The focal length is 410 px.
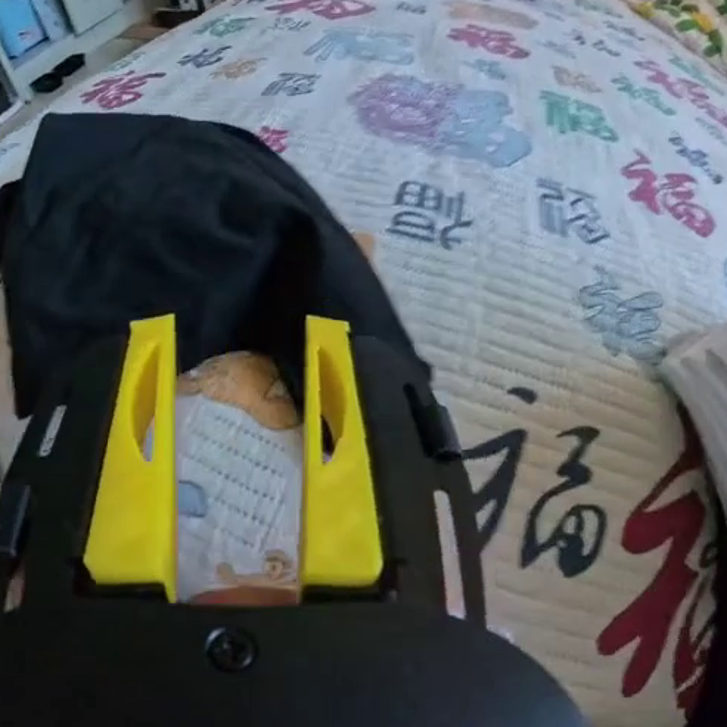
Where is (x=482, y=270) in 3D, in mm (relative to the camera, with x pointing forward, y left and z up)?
(277, -82, 60)

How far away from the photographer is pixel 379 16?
1.710ft

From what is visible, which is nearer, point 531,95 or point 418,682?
point 418,682

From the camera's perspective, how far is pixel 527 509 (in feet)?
0.67

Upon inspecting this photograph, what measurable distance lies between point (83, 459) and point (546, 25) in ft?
2.95

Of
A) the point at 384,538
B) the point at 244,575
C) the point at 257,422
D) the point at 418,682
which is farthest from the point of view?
the point at 257,422

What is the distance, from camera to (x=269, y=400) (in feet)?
0.73

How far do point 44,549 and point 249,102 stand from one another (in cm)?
43.9

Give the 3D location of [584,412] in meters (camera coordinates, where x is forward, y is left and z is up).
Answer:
(0.236, -0.132, -0.030)

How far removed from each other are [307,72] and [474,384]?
38.9 cm

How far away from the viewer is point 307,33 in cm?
47.2

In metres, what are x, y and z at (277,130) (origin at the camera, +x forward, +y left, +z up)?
(0.340, 0.069, 0.215)

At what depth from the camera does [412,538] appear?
0.232ft

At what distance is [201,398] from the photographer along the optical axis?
21.8 centimetres

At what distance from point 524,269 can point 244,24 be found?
0.59 m

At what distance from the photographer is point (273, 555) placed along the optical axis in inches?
7.33

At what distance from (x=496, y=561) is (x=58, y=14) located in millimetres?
2516

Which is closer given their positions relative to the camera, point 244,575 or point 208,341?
point 244,575

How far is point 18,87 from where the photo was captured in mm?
1120

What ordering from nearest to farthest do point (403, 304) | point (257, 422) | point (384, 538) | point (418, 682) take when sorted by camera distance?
point (418, 682)
point (384, 538)
point (257, 422)
point (403, 304)

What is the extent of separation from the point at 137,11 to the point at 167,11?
1.866 ft

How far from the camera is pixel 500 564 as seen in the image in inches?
7.55

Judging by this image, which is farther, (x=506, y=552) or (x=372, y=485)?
(x=506, y=552)
